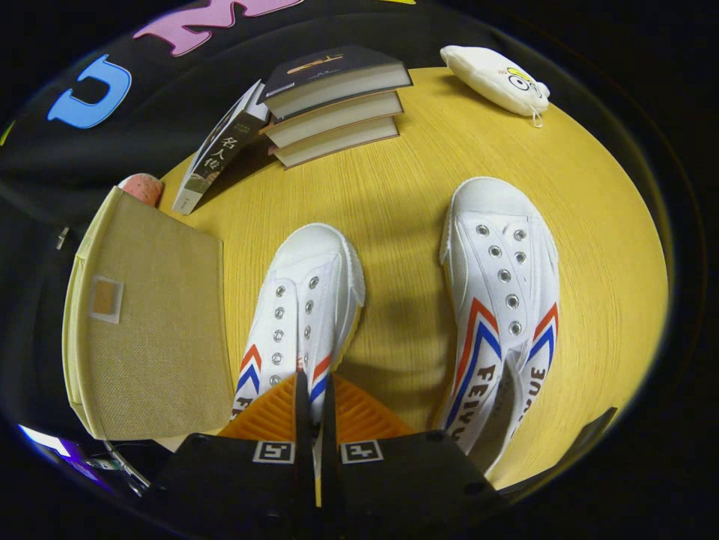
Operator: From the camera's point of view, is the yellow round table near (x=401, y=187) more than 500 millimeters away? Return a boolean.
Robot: false
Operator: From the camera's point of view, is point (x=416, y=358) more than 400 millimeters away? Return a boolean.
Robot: false
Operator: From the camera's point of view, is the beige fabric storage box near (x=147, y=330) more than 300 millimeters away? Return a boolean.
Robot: false
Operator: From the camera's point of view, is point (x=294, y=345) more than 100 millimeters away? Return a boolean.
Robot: true
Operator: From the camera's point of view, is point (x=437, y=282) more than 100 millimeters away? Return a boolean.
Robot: true
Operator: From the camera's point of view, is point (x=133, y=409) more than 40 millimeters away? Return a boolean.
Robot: true
